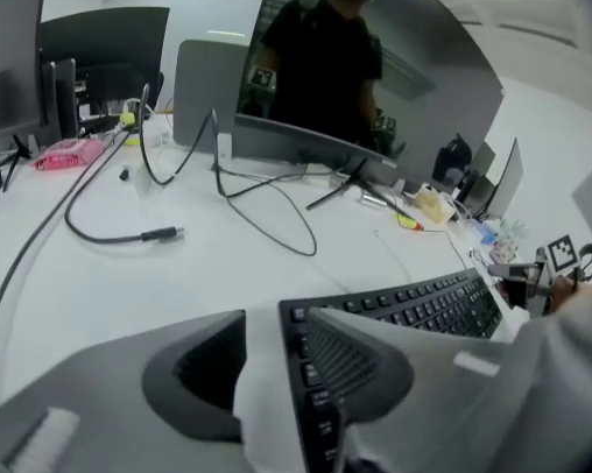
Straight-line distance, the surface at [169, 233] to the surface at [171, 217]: 45 millimeters.
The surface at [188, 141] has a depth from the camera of 327 millimeters.
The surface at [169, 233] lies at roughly 169 millimeters from the camera.
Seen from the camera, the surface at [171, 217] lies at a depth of 201 millimeters.
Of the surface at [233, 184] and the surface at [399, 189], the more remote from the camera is the surface at [399, 189].
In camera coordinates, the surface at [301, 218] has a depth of 286 millimeters.
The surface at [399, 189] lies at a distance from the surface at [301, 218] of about 451 millimeters.
